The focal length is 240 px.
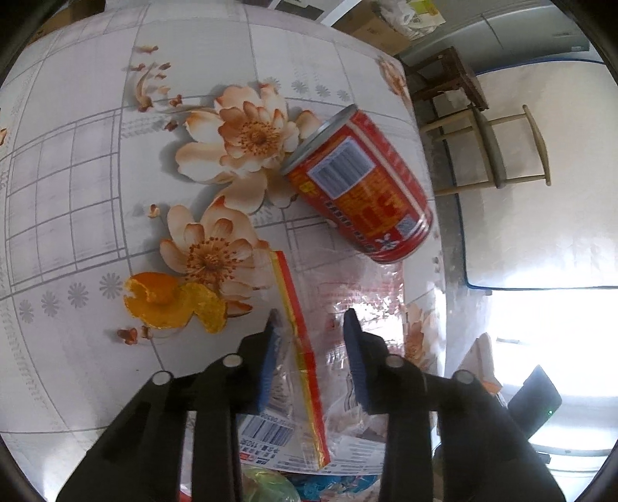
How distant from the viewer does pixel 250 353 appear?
0.084m

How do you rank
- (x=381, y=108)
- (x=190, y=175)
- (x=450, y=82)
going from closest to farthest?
(x=190, y=175) → (x=381, y=108) → (x=450, y=82)

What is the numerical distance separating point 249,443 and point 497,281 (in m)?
1.625

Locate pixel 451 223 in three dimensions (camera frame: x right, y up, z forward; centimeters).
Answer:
(85.1, 22.5, 123.4)

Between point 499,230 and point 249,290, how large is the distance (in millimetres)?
1526

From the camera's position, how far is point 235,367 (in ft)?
0.239

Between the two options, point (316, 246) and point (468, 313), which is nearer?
point (316, 246)

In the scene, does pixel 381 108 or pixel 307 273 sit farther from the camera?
pixel 381 108

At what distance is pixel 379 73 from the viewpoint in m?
0.210

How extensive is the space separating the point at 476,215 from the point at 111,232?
1.613 meters

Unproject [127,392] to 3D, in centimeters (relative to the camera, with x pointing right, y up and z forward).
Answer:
(-10.6, -7.7, 9.2)

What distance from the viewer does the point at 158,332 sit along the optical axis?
0.107 meters

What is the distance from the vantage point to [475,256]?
4.131ft

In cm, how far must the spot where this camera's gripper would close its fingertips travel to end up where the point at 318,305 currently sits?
3.2

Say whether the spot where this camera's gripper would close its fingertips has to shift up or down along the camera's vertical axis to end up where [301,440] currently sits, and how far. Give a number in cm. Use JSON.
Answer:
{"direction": "down", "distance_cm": 5.6}

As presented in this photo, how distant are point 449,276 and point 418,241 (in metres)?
1.312

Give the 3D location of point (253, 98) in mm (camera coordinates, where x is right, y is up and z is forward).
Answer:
(-39, 114, 135)

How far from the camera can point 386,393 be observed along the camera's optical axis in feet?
0.214

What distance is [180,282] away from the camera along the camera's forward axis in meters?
0.115

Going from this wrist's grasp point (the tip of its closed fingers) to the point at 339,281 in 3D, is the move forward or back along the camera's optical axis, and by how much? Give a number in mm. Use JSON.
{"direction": "forward", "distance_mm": 42}

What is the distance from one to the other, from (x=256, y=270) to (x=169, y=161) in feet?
0.275

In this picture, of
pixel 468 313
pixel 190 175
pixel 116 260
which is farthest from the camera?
pixel 468 313

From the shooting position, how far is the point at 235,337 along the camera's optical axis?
13.1 centimetres

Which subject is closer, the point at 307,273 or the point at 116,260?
the point at 116,260

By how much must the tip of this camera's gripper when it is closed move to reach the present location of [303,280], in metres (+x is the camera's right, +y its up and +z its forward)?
(-0.004, 0.022, 0.026)

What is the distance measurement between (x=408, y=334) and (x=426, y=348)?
0.047 meters

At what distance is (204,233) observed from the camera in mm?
123
